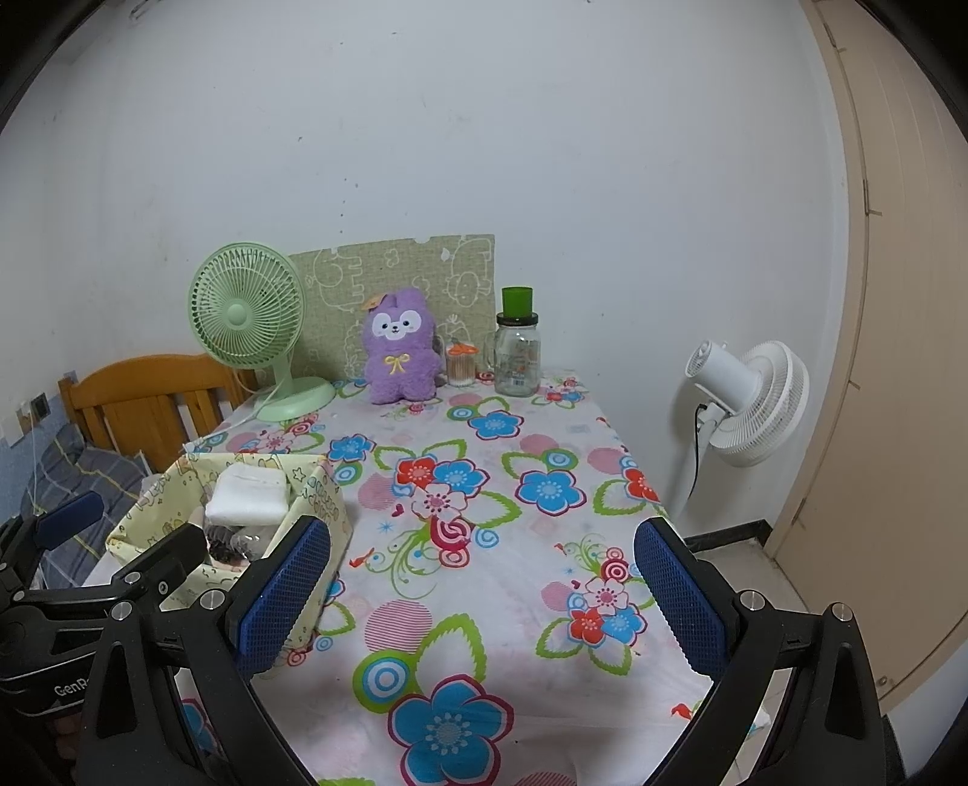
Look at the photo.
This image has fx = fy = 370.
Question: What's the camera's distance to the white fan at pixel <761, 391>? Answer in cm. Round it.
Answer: 60 cm

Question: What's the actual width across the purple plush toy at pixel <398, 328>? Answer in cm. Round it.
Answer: 13 cm

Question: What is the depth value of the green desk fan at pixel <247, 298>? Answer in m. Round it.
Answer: 0.48 m

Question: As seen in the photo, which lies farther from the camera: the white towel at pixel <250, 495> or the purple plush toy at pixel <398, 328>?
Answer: the purple plush toy

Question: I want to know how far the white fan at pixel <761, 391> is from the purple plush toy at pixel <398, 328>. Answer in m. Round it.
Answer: 0.73 m

